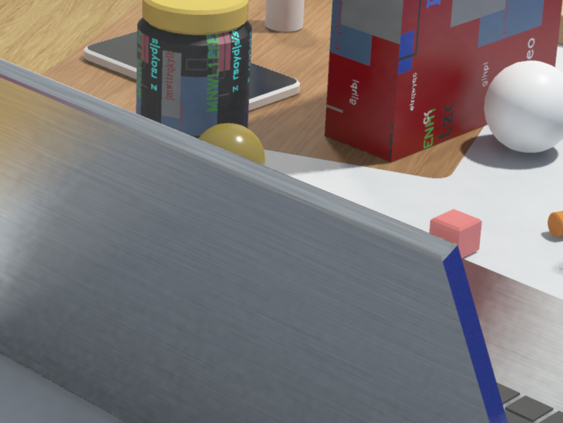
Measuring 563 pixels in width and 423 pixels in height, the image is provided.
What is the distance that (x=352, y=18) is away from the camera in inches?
46.25

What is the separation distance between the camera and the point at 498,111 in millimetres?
1187

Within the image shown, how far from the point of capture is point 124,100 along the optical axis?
1261mm

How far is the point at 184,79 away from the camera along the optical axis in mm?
1143

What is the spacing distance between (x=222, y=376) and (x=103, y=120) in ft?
0.454

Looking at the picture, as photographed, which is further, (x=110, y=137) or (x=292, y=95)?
(x=292, y=95)

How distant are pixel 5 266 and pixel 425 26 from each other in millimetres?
394

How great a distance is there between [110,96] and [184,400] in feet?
1.546

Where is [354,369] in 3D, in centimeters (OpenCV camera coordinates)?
(2.6, 5.6, 69.4)

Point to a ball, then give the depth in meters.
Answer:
[526,106], 1.177 meters

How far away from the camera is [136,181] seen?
2.324 ft

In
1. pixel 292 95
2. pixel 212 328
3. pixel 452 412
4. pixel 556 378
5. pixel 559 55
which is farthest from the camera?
pixel 559 55

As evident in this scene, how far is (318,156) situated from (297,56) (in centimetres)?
17.8

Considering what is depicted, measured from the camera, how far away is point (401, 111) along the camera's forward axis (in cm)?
117.7

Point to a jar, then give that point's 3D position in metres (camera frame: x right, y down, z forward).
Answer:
[193, 63], at (-0.051, -0.086, 1.139)

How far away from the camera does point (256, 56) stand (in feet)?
4.421

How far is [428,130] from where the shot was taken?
1.204 m

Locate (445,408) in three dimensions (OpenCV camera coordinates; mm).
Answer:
(56, 67, 667)

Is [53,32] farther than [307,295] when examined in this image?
Yes
